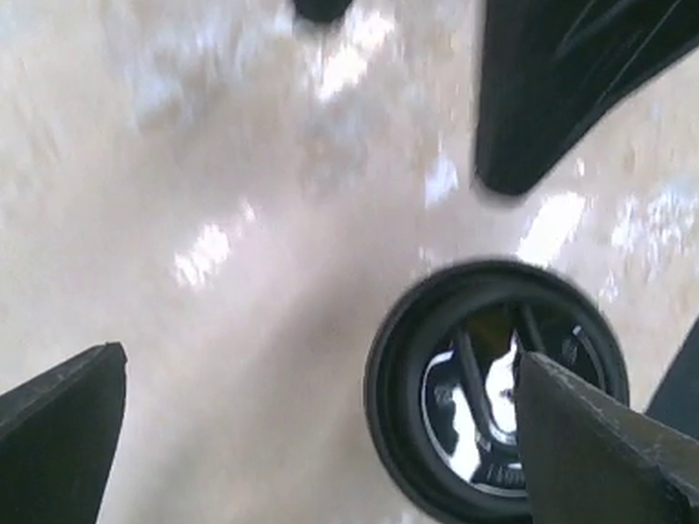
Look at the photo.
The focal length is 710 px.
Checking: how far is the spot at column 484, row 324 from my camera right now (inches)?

Estimated at 8.8 inches.

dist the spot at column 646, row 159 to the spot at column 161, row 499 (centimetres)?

They're about 27.6 centimetres apart.

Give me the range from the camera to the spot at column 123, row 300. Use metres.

0.311 metres.

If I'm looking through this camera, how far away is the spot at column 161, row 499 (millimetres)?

303 millimetres, roughly.

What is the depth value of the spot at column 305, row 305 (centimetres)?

Depth: 32.0 centimetres.

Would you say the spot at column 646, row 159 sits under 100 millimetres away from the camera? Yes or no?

no

